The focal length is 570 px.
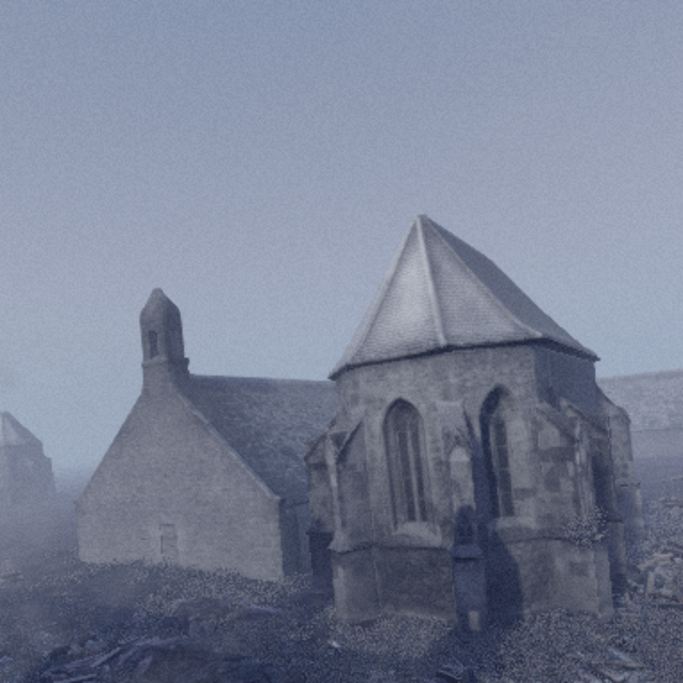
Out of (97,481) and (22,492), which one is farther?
(22,492)

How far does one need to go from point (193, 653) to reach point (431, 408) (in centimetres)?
877

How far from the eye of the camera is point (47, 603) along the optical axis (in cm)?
1904

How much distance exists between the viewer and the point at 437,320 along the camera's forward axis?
16.5 m

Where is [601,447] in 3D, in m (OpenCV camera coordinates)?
(7.71, 3.35, 17.93)

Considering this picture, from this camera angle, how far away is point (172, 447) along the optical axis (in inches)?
989

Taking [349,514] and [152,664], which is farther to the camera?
[349,514]

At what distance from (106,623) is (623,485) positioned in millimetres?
20555

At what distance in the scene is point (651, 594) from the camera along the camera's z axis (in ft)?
52.0

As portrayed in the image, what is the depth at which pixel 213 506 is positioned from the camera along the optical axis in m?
23.4

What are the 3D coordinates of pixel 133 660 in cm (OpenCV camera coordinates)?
(-512, 787, 1261)

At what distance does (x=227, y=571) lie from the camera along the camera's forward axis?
71.2 feet

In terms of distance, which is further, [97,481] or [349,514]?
[97,481]

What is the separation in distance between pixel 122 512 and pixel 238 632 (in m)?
14.5

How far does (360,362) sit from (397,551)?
546 centimetres

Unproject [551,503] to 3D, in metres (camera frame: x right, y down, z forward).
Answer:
(5.58, 4.46, 15.68)

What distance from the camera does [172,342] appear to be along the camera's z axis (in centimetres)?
2684

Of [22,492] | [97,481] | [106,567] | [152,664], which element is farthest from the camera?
[22,492]

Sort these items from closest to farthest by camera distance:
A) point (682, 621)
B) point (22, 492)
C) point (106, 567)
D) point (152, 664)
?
point (152, 664)
point (682, 621)
point (106, 567)
point (22, 492)

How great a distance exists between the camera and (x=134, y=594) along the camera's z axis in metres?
20.4

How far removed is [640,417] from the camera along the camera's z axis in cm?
6518

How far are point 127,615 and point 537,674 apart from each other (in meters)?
13.1

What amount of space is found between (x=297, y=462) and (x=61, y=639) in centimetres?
1307
